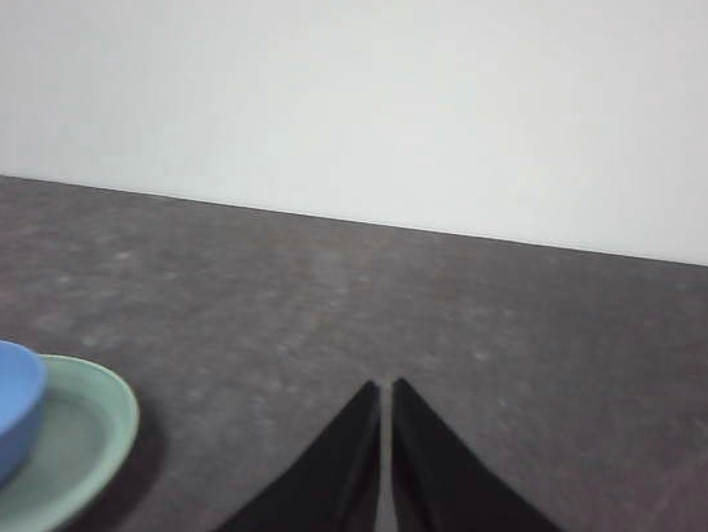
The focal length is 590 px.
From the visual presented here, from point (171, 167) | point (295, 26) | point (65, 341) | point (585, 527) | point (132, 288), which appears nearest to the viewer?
point (585, 527)

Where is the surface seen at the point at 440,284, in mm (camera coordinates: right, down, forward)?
(91, 19, 613)

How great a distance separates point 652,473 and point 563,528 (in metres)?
0.083

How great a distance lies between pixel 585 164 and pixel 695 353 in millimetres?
259

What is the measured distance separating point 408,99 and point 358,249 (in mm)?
188

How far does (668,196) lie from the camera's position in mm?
654

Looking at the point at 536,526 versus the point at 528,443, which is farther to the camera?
the point at 528,443

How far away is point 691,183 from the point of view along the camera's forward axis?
642 mm

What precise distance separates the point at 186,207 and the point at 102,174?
0.154 meters

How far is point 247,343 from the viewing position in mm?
506

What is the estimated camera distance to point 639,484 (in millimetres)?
361

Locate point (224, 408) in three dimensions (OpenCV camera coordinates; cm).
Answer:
(-9.2, 10.1, 42.5)

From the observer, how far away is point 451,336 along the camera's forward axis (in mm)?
518

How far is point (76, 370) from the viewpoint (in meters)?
0.430

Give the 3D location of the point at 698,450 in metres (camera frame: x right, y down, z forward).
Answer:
(0.231, 0.124, 0.388)

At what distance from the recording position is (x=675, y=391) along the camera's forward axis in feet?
1.473

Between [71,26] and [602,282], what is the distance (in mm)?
736

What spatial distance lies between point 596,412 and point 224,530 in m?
0.407

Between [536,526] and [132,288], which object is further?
[132,288]

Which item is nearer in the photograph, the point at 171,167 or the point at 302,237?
the point at 302,237

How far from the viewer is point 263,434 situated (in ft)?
1.311

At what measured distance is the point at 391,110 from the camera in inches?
27.93

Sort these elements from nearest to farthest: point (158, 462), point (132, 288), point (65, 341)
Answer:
point (158, 462), point (65, 341), point (132, 288)
